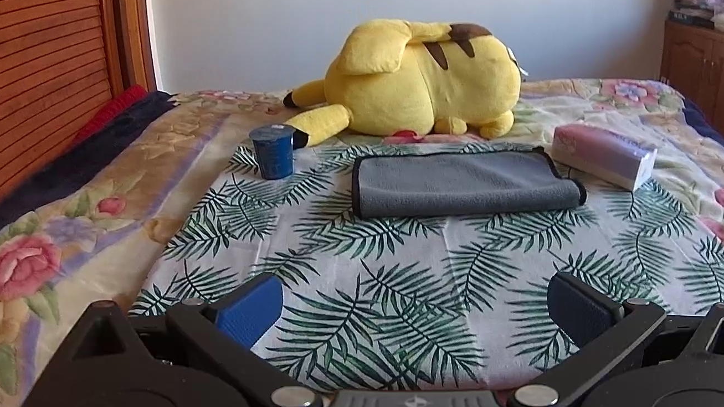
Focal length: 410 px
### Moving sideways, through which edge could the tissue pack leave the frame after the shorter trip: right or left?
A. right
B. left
A. right

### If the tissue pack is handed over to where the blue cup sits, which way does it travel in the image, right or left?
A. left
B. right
A. left

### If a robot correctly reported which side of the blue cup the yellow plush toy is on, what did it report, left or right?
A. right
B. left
A. right

